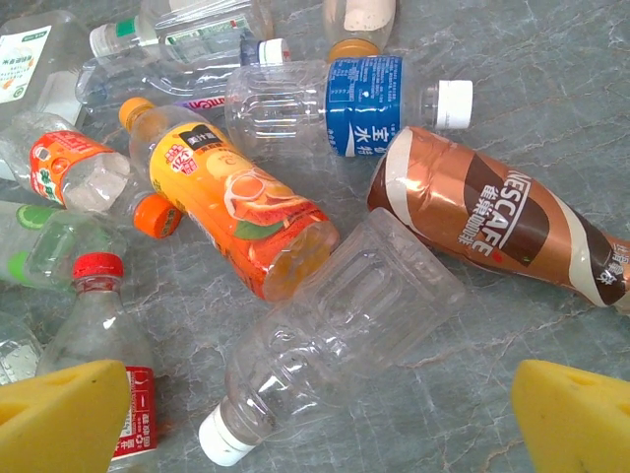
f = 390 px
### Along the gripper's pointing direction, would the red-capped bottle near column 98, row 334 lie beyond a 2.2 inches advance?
Yes.

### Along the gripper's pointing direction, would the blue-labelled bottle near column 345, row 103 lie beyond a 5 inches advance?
Yes.

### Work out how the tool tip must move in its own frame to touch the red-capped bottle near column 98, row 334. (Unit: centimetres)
13.9 centimetres left / 9.0 centimetres down / 11.9 centimetres forward.

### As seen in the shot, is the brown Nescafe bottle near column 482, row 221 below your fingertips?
No.

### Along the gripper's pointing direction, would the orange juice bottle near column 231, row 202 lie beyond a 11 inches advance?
No.

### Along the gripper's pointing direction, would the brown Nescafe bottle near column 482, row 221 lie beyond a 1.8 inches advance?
Yes.

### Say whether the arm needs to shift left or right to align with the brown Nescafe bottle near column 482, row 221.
Right.

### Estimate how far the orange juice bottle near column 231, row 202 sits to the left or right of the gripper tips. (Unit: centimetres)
5.1 centimetres left.

